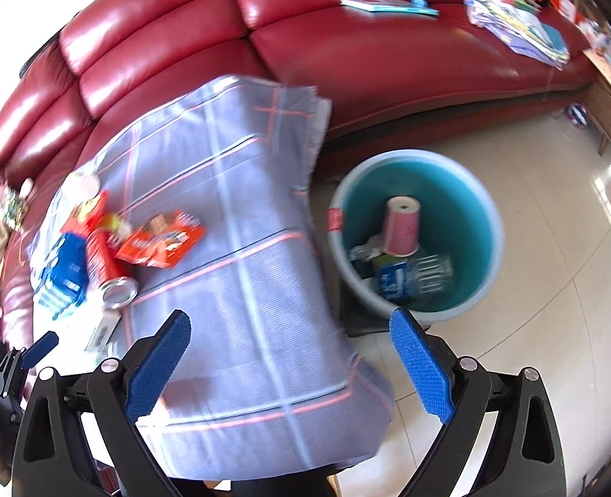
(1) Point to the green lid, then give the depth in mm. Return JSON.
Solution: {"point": null, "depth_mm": null}
(2) Where in the image can you see the red leather sofa? Return JSON.
Solution: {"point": [336, 46]}
(3) How far off is the point at (x=349, y=147) from whoever took this picture? Measure in mm. Return JSON.
Solution: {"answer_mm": 593}
